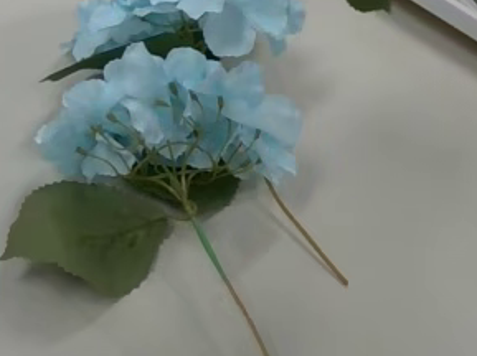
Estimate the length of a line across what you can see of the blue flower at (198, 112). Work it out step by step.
Real span ≈ 15.5 cm
Opposite edges: (63, 110), (299, 114)
Span in pixels = √((299 - 63)² + (114 - 110)²) = 236 px
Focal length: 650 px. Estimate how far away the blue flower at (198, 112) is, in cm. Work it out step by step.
Depth = focal length × real span / span in pixels = 650 × 15.5 / 236 = 42.7 cm
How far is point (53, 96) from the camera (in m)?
0.481
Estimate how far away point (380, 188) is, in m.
0.530
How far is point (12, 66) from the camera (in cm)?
48.5
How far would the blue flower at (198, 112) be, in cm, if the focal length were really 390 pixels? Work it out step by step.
Depth = focal length × real span / span in pixels = 390 × 15.5 / 236 = 25.6 cm
